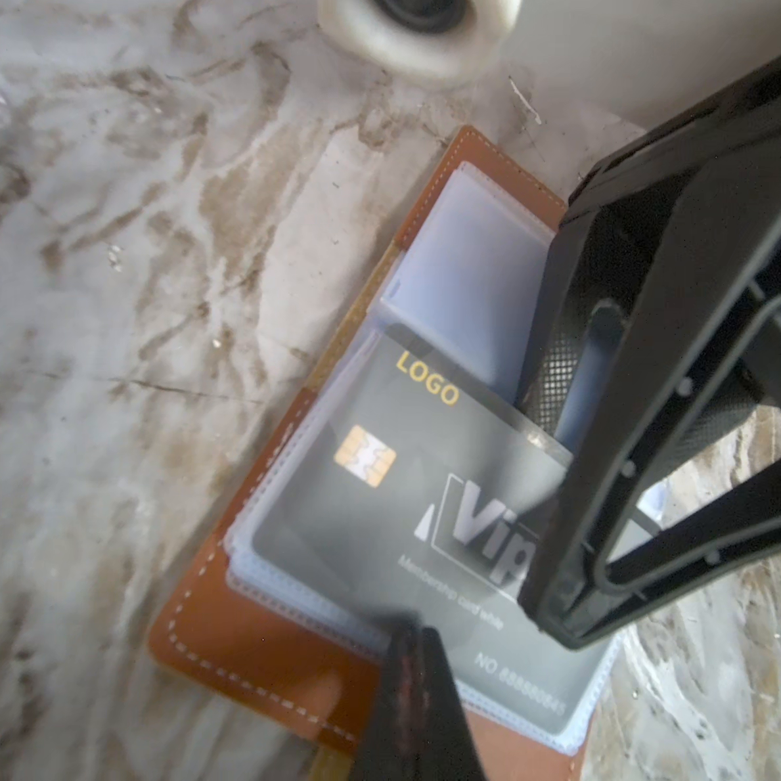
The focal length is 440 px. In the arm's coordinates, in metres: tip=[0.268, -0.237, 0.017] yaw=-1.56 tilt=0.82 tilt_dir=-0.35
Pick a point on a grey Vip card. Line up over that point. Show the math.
Grey Vip card: pixel (393, 525)
Going straight down, the gripper lands at: (395, 655)
Gap right in the picture ≈ -0.006 m
Gap up in the picture ≈ 0.026 m
Picture right, in the arm's axes = (cos(yaw), sin(yaw)) = (cos(-1.56), sin(-1.56)) = (0.011, -1.000)
Picture up, in the arm's axes = (-sin(yaw), cos(yaw)) = (1.000, 0.011)
Move = gap right * picture right + gap up * picture up = -0.006 * (0.011, -1.000) + 0.026 * (1.000, 0.011) = (0.026, 0.006) m
New position = tip + move = (0.268, -0.237) + (0.026, 0.006) = (0.294, -0.231) m
Length of the move = sqrt(0.026^2 + 0.006^2) = 0.027 m
Lined up to begin with (within 0.02 m)? 0.027 >= 0.02, so no
